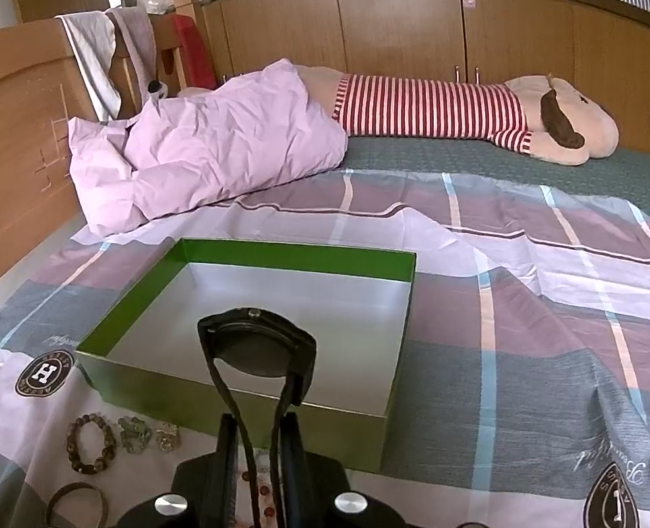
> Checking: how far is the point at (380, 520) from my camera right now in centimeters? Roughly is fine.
Estimated at 6 cm.
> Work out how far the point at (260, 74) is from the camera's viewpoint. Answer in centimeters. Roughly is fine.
Close to 86 cm.
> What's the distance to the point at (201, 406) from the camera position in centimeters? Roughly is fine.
About 29 cm from the camera.
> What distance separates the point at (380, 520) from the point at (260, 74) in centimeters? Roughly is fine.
Roughly 94 cm in a straight line.
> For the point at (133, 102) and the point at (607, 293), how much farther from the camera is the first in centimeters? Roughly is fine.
45 cm more distance.
